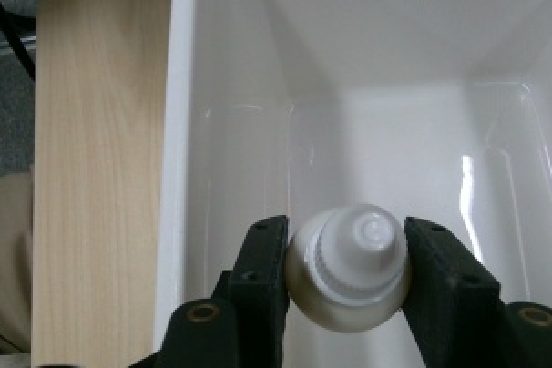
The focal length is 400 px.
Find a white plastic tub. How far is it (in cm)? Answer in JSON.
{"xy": [487, 115], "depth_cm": 23.1}
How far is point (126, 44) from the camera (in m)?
0.28
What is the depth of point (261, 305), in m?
0.07
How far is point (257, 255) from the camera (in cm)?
8.3
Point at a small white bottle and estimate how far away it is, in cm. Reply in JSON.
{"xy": [347, 266], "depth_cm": 8.2}
